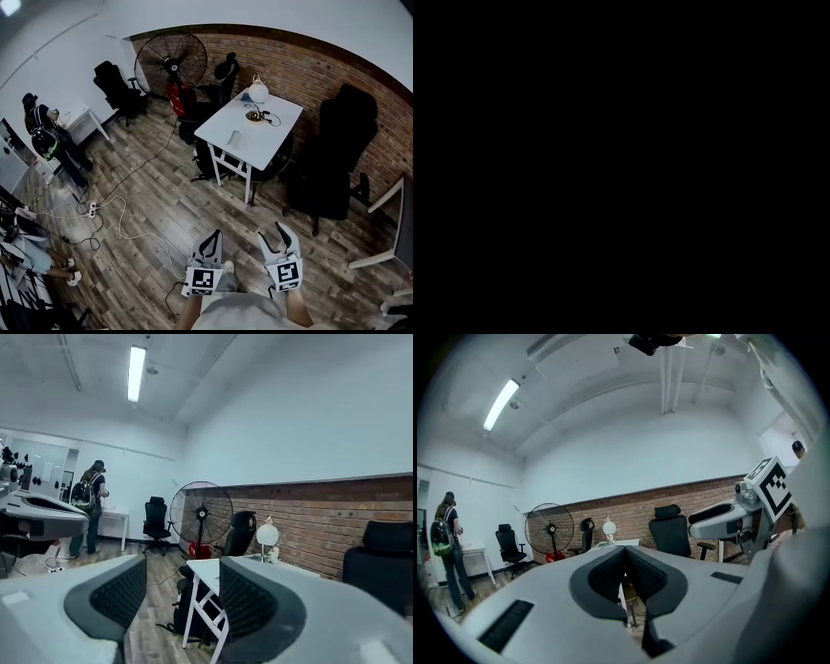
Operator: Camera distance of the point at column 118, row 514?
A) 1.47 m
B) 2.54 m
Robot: B
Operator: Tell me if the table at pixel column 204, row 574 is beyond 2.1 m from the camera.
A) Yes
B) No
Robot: B
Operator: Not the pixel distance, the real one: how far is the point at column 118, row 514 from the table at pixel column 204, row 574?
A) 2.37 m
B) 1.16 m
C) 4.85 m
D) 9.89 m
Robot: A
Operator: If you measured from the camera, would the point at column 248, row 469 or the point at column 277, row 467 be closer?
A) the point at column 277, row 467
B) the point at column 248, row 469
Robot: A
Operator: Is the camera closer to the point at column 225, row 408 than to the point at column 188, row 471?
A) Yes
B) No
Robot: A
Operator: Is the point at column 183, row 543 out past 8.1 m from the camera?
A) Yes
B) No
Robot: B
